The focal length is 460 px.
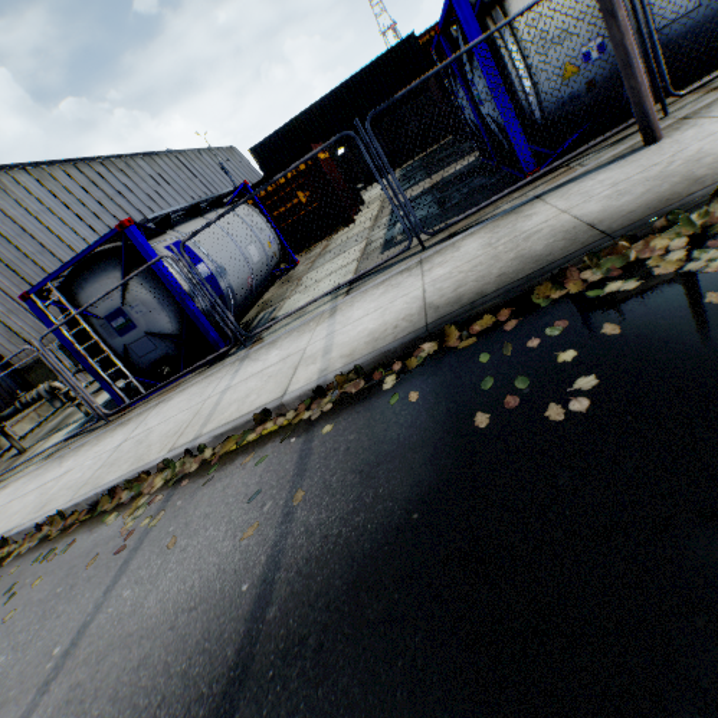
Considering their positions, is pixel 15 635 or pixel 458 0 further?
pixel 458 0

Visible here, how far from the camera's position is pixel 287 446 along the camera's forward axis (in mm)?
4631

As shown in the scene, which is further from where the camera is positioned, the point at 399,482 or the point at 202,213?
the point at 202,213

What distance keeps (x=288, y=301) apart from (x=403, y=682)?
29.6 feet

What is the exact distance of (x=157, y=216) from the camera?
9.80 m

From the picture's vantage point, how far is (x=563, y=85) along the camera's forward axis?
20.9 feet

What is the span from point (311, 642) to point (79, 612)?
2.86 m

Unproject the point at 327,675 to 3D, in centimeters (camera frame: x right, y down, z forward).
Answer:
(-15, 154, 225)

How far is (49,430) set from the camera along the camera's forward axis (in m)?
14.2

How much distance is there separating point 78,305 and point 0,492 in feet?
14.8

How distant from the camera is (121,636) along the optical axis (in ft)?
11.3

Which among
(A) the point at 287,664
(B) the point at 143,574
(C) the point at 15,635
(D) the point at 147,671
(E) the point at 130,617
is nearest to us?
(A) the point at 287,664

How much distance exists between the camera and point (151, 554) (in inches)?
168

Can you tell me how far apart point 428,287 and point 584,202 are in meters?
2.01

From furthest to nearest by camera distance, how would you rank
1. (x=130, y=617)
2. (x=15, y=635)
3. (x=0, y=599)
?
(x=0, y=599) > (x=15, y=635) > (x=130, y=617)

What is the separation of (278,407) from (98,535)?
2.60 meters

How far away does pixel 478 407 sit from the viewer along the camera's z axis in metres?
3.42

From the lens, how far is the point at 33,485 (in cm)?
866

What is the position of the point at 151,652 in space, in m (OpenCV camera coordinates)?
(-1.39, 1.97, 3.11)

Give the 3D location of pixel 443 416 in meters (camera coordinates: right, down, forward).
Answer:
(0.66, 0.45, 3.57)

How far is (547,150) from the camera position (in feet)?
24.5

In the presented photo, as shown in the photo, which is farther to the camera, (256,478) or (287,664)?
(256,478)

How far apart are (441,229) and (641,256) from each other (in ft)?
12.4
